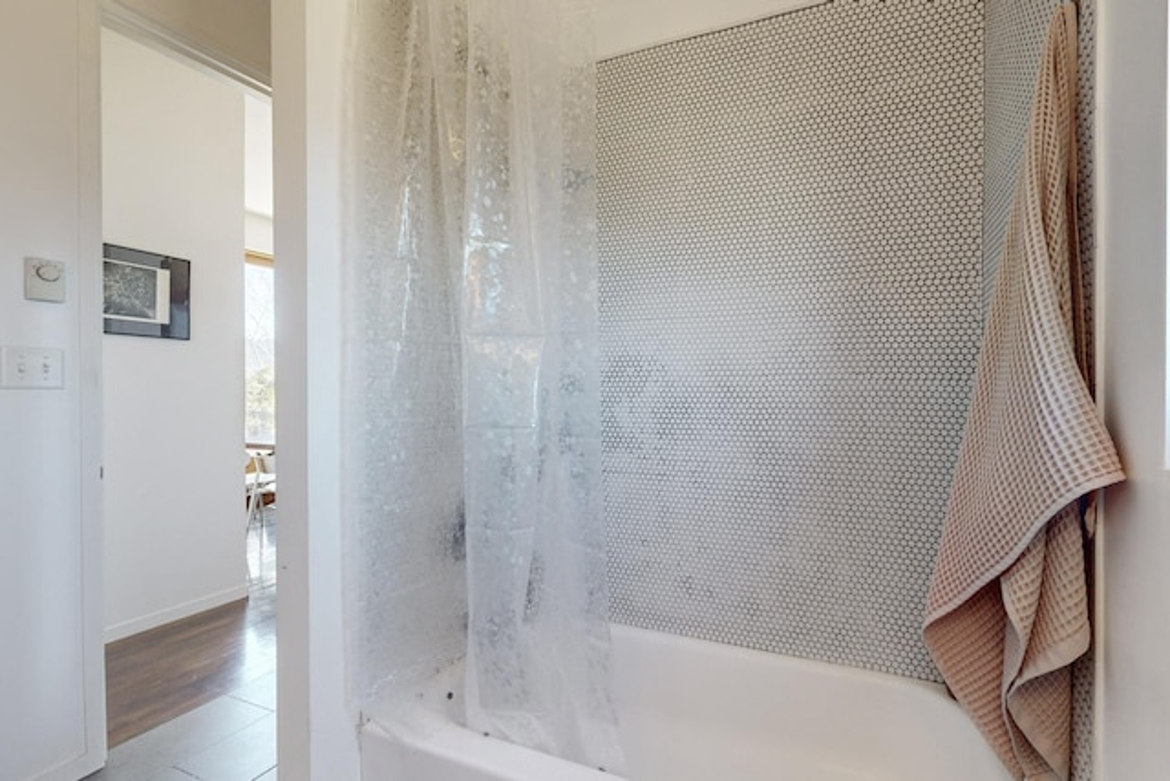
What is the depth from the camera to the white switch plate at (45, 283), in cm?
151.2
